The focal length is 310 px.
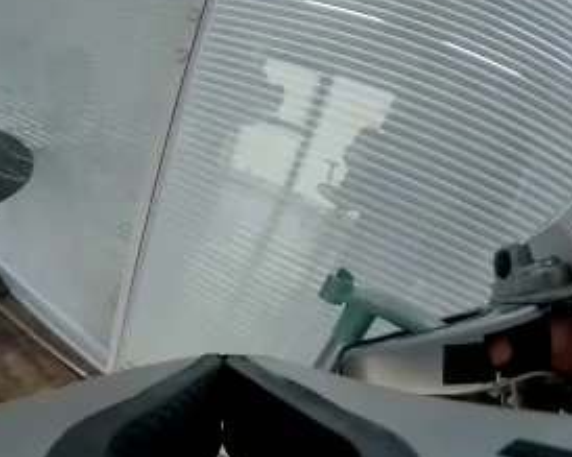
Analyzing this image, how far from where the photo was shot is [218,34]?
63.4 cm

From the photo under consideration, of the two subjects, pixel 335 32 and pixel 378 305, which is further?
pixel 335 32

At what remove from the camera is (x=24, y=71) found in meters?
0.751

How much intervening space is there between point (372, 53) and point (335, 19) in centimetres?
10.5

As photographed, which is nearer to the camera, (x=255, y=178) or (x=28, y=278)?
(x=255, y=178)

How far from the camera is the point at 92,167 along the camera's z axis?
786 millimetres

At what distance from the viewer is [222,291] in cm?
80.5

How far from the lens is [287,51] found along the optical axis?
621mm

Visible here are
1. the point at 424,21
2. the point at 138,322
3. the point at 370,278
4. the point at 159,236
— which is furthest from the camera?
the point at 138,322

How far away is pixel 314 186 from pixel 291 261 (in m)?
0.184

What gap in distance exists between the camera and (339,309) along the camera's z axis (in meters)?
0.750

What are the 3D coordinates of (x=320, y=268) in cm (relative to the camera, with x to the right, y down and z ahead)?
(8.0, 9.1, 73.4)

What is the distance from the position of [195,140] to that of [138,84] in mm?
216

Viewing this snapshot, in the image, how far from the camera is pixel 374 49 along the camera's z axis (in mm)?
589

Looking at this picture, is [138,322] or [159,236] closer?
[159,236]

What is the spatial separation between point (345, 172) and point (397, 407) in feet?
2.046

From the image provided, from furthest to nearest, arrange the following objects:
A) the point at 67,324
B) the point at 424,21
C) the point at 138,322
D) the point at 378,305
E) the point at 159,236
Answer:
the point at 67,324 → the point at 138,322 → the point at 159,236 → the point at 424,21 → the point at 378,305

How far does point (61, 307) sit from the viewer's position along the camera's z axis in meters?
0.998

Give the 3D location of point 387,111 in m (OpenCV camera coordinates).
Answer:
(0.211, -0.233, 0.620)

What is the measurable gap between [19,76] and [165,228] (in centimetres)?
77.6

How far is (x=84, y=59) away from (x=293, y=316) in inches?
35.78

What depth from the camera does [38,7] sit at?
67.4 centimetres

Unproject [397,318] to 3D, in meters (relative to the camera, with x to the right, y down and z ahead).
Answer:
(0.068, 0.054, 0.190)
